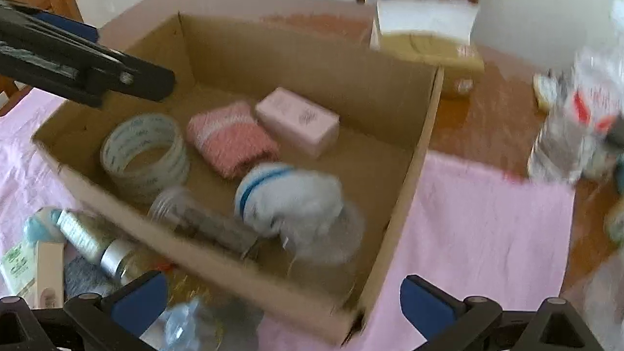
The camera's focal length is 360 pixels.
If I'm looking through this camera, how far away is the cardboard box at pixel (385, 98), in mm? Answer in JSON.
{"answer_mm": 325}
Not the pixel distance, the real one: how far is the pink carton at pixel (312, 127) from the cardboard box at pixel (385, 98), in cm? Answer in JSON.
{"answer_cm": 7.5}
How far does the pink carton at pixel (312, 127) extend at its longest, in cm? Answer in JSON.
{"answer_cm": 8.6}
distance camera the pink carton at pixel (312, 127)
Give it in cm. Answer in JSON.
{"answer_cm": 34.5}
